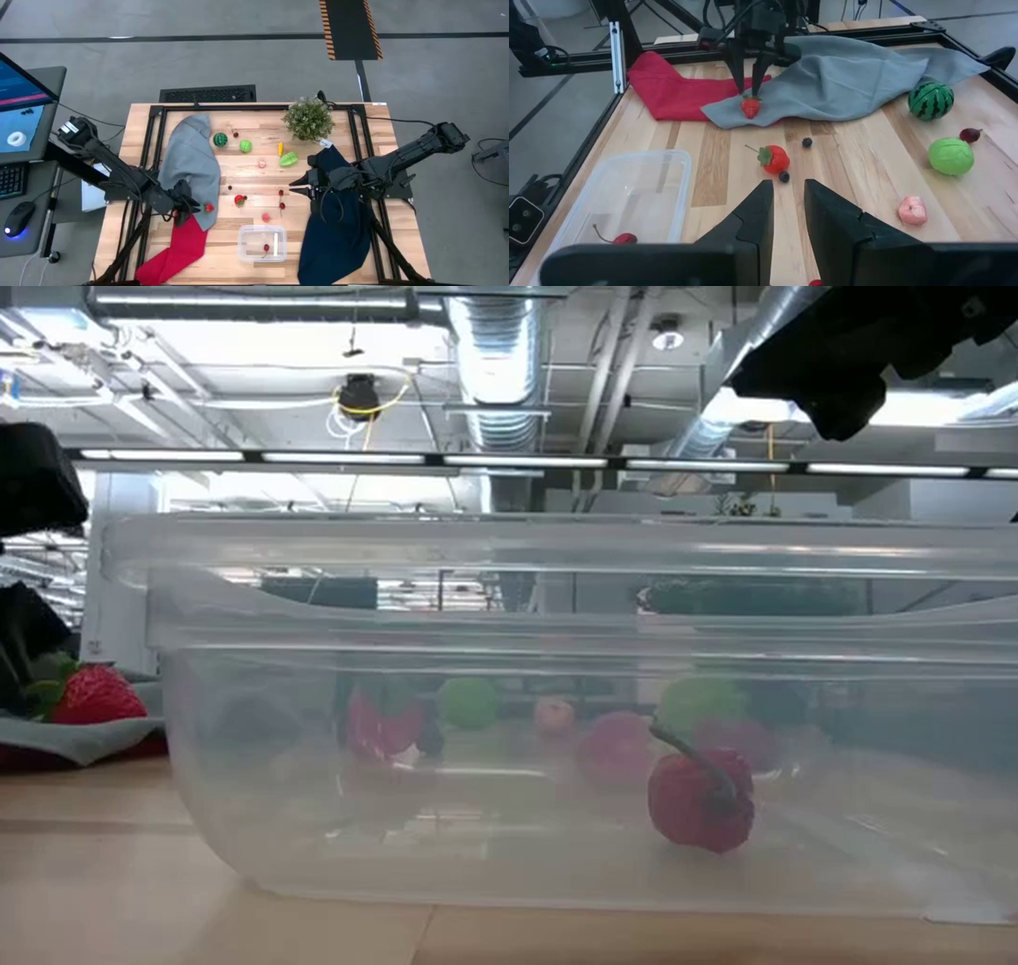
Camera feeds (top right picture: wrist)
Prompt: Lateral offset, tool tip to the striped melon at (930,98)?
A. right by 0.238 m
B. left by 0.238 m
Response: A

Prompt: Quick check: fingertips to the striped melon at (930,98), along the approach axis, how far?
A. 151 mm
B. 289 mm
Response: B

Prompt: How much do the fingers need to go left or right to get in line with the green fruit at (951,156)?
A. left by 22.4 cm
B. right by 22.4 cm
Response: B

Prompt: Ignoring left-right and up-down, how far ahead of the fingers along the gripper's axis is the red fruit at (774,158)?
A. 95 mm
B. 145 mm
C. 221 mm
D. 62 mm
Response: C

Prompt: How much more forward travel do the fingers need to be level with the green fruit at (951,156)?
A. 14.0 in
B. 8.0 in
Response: B

